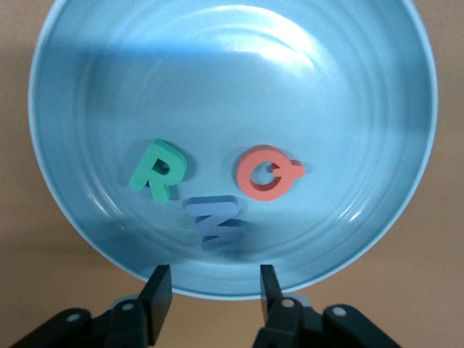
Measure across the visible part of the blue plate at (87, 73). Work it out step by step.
Physical size ≈ 19.4 cm
Opposite edges: (34, 150), (431, 150)
Size in pixels = 431 − 34 = 397 px
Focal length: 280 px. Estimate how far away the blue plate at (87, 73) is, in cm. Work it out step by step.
Depth = focal length × physical size / size in pixels = 280 × 19.4 / 397 = 13.7 cm
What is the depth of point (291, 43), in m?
0.138
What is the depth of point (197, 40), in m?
0.137
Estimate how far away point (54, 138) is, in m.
0.140
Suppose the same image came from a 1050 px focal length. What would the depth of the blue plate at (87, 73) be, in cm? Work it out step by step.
Depth = focal length × physical size / size in pixels = 1050 × 19.4 / 397 = 51.3 cm
